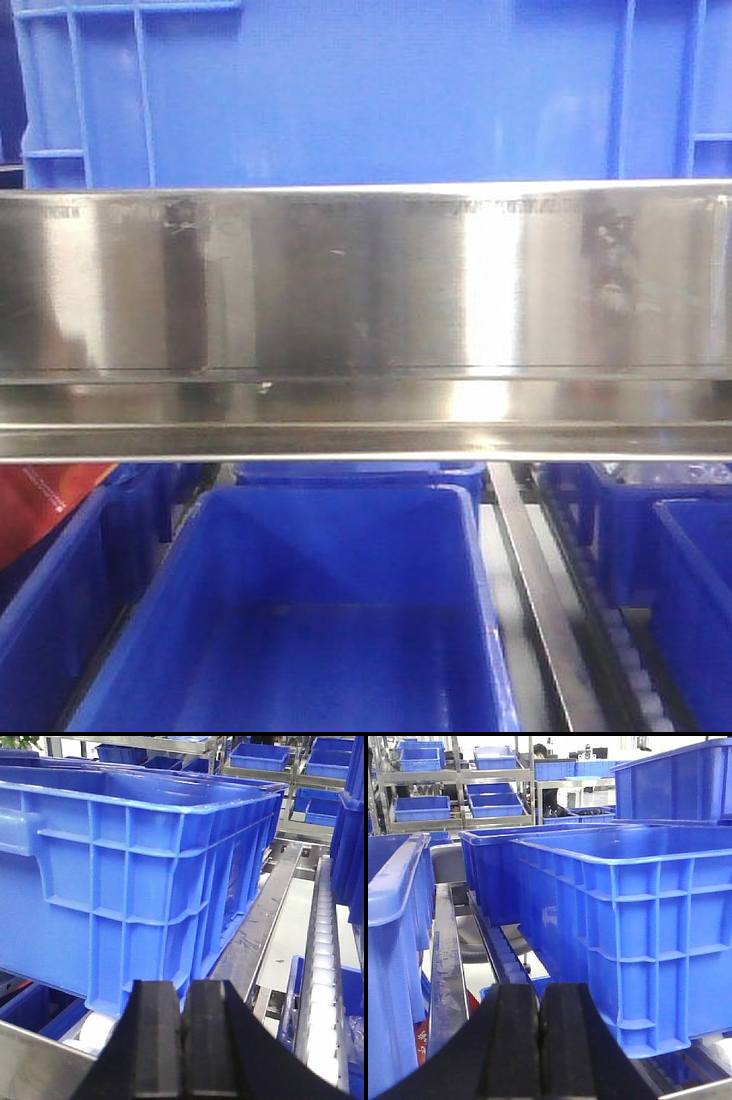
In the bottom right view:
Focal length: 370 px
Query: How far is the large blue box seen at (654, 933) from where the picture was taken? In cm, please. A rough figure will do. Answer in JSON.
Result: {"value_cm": 27}
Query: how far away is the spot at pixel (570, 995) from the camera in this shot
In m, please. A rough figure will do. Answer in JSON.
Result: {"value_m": 0.10}
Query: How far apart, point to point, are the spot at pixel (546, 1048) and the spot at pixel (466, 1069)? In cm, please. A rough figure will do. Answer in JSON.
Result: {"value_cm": 2}
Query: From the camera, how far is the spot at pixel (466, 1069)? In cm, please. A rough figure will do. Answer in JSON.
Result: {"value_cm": 7}
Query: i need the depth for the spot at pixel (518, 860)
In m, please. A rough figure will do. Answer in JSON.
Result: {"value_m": 0.59}
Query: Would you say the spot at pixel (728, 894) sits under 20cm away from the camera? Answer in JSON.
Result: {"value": false}
